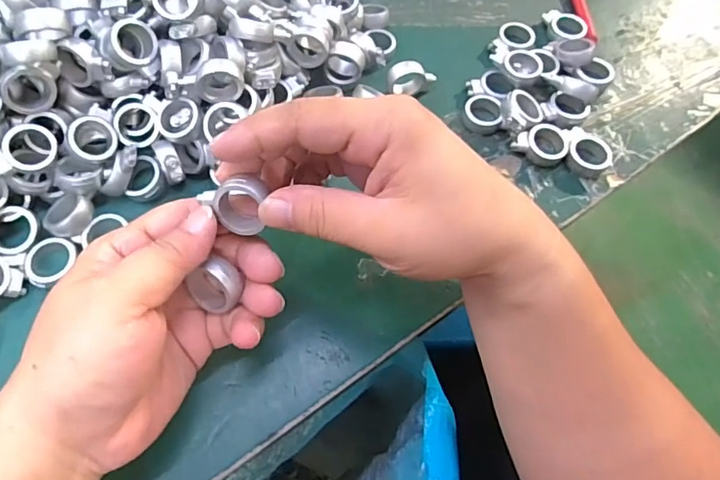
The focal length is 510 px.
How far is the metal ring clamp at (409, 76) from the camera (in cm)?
33.6
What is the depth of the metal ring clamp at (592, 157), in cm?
31.7
